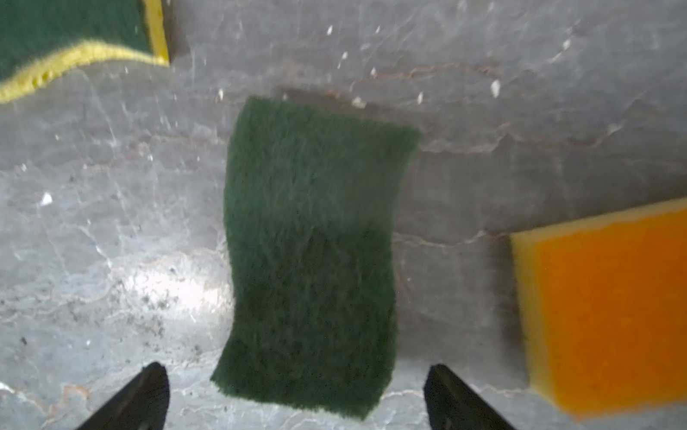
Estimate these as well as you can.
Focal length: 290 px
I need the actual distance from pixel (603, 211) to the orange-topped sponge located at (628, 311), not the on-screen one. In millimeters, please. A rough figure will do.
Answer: Around 40 millimeters.
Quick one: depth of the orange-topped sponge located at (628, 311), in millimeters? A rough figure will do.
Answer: Around 132 millimeters.
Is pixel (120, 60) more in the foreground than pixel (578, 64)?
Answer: Yes.
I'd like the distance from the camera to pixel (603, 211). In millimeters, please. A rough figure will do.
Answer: Around 148 millimeters.
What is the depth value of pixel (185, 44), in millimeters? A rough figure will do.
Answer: Around 118 millimeters.
